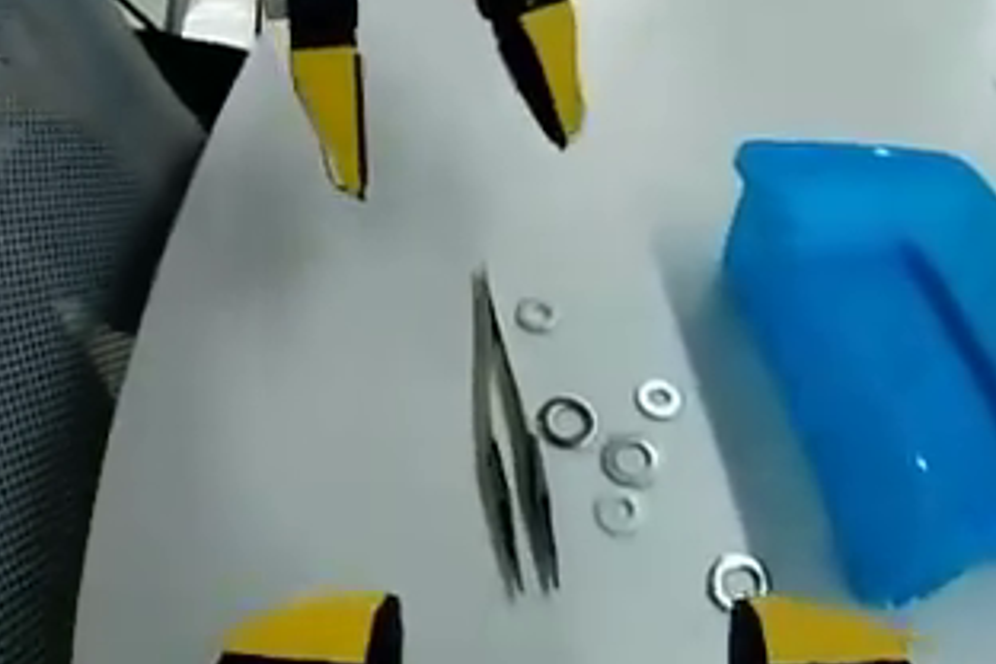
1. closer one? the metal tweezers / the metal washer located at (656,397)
Closer: the metal tweezers
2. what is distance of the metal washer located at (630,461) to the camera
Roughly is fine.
Somewhere near 21 cm.
